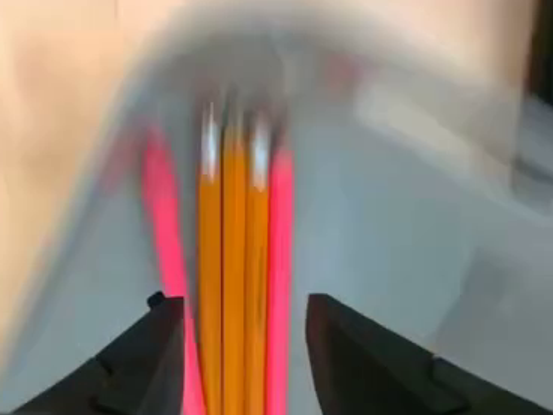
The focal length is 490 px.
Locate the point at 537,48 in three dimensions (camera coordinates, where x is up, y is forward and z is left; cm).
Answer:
(5.3, 18.1, -8.6)

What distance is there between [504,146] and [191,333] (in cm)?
12.6

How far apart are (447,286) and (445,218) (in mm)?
26

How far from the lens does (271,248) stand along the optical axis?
164 millimetres

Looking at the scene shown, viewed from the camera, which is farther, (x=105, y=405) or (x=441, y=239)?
(x=441, y=239)

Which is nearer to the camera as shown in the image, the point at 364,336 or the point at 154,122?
the point at 364,336

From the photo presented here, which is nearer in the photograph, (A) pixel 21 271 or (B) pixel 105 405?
(B) pixel 105 405

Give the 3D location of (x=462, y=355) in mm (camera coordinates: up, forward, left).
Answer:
(-57, 196, -70)

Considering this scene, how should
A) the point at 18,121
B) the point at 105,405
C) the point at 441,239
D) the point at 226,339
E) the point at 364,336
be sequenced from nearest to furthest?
the point at 105,405
the point at 364,336
the point at 18,121
the point at 226,339
the point at 441,239

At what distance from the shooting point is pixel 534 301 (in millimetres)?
200

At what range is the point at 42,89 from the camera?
13.9 centimetres

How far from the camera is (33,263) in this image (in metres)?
0.146

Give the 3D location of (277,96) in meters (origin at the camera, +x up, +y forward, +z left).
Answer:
(0.035, 0.159, 0.000)

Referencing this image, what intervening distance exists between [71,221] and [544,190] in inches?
6.57

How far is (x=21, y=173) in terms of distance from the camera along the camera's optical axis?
5.54 inches

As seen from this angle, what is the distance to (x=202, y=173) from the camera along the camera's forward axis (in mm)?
155

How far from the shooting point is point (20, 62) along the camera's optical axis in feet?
0.444

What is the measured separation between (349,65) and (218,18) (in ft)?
0.146

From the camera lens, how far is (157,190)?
0.497ft

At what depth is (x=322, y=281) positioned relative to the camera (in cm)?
17.5

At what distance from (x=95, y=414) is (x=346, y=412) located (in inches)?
1.85

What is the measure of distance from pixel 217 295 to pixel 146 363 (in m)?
0.093

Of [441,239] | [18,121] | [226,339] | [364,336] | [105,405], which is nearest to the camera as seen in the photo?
[105,405]
